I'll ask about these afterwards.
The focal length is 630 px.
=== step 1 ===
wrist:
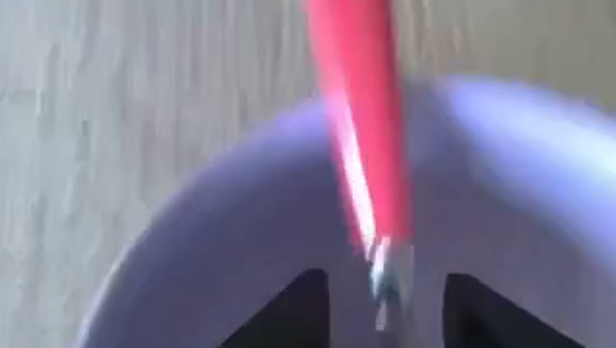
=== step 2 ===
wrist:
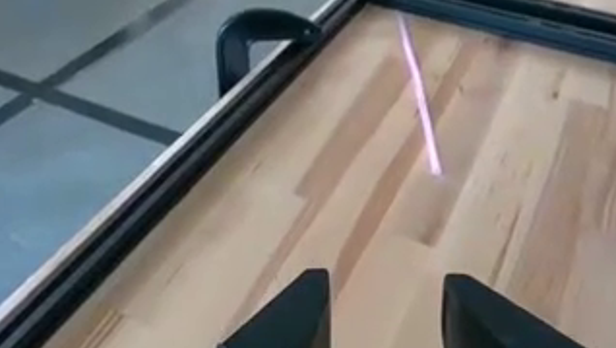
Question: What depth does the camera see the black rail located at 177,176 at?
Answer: 470 mm

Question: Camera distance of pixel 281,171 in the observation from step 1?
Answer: 129 mm

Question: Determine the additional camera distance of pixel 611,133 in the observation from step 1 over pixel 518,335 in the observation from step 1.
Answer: 54 mm

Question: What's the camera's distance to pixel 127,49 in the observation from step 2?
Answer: 2377 mm

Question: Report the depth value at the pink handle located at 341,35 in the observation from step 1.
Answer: 119 mm

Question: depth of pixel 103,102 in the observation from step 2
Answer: 2098 mm

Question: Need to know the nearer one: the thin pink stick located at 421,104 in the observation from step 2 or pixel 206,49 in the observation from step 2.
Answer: the thin pink stick located at 421,104 in the observation from step 2

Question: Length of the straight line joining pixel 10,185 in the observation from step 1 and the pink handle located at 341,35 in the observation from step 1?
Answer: 132 mm

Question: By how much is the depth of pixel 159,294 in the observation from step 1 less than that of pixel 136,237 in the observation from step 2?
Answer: 311 mm

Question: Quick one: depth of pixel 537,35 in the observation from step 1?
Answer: 232 mm

